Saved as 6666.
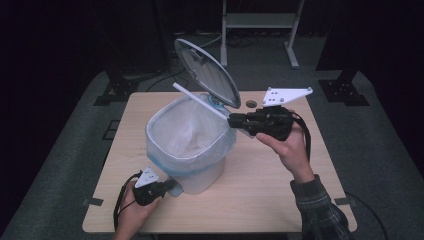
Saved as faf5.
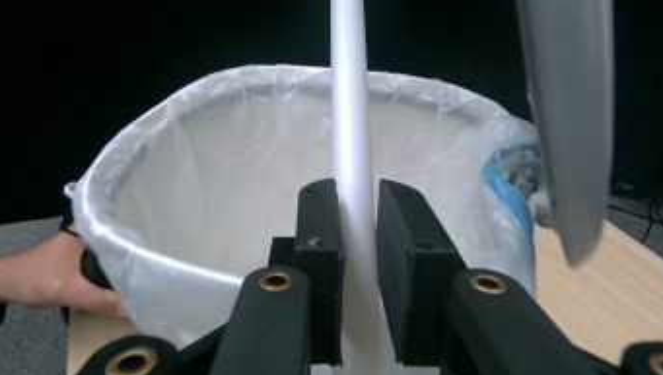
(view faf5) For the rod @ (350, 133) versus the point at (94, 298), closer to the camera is the rod @ (350, 133).
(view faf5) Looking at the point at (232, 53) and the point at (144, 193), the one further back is the point at (232, 53).
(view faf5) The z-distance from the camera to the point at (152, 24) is 82.2 cm.
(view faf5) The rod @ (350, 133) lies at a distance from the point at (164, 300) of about 9.9 cm.
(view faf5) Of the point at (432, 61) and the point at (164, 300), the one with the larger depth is the point at (432, 61).
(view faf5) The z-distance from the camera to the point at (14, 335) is 113.3 cm.
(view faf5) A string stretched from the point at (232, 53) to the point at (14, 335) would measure 99.3 cm.
